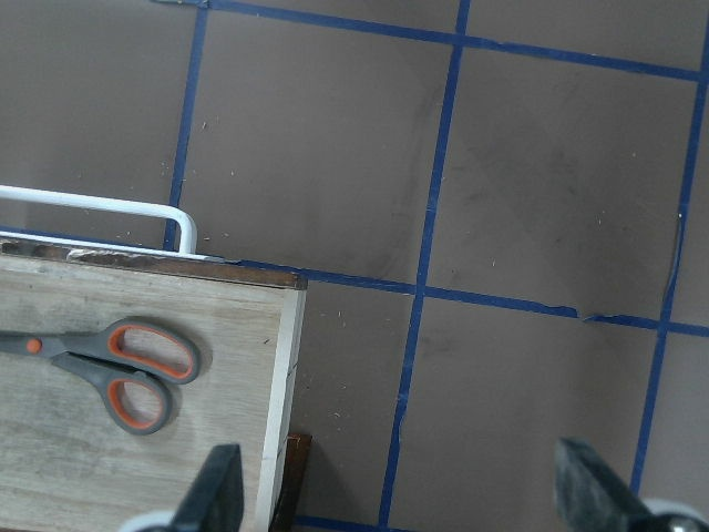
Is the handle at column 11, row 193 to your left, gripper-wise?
Yep
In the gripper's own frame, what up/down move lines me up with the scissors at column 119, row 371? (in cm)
Move the gripper 3.7 cm down.
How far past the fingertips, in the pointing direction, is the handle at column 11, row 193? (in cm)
19.1 cm from the fingertips.
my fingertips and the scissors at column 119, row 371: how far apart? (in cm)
My estimate: 27.2 cm.
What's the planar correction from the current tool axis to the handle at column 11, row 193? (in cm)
Move the gripper 24.5 cm left and 8.8 cm up.
